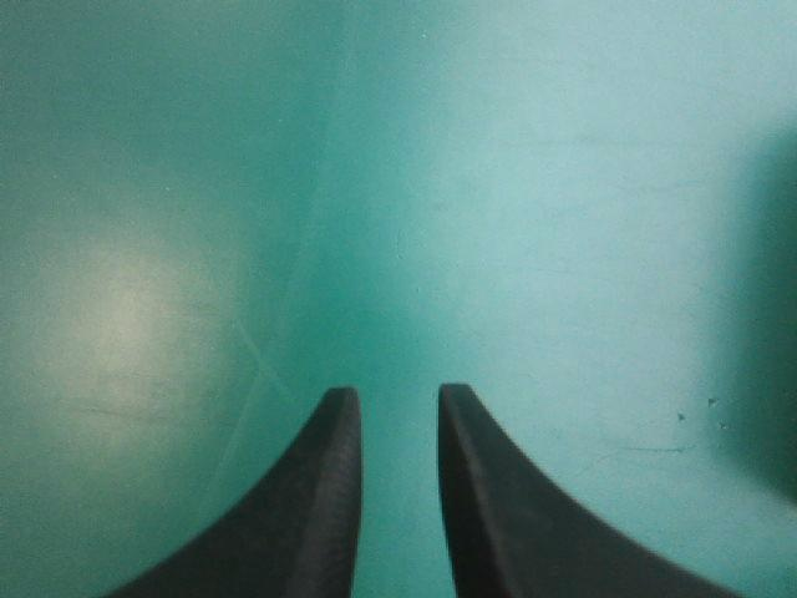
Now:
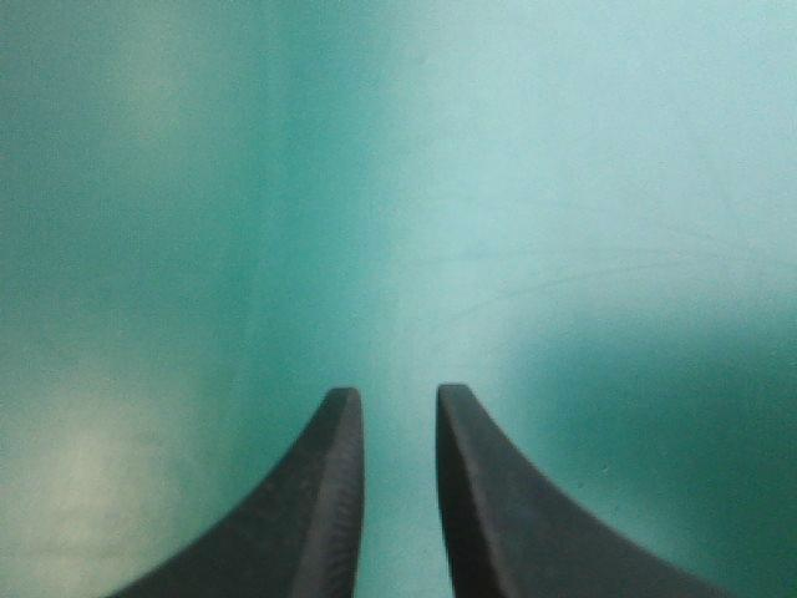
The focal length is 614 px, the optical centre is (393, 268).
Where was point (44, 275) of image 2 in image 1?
[86, 110]
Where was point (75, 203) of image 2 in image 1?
[122, 25]
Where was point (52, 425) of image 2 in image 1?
[97, 281]
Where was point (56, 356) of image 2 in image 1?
[101, 206]
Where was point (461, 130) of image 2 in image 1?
out of view
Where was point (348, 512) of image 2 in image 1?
on the gripper
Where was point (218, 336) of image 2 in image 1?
[281, 205]
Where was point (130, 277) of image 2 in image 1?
[184, 123]
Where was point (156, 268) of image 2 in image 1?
[214, 116]
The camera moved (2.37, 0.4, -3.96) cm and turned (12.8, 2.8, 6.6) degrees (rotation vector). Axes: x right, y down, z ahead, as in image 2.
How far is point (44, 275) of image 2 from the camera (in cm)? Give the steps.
Match in image 1: (86, 110)
Lens distortion: small
With the camera's turn undone = (86, 110) rotated by (-12.8, -2.8, -6.6) degrees = (48, 286)
Shift in y = 286 - 275 = 11 px
Pixels from centre = 286 - 268 = 18 px
Depth = (focal length · move down - pixels from centre · move ahead) / shift = (614 · 0.4 - 18 · (-3.96)) / 11 = (245.6 - (-71.28)) / 11 = 316.88 / 11 = 28.8 cm
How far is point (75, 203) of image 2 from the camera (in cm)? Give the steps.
Match in image 1: (122, 25)
Lens distortion: small
With the camera's turn undone = (122, 25) rotated by (-12.8, -2.8, -6.6) degrees = (84, 202)
Shift in x = 84 - 75 = 9 px, too small to triangulate
Estimated depth ≈ 28.7 cm
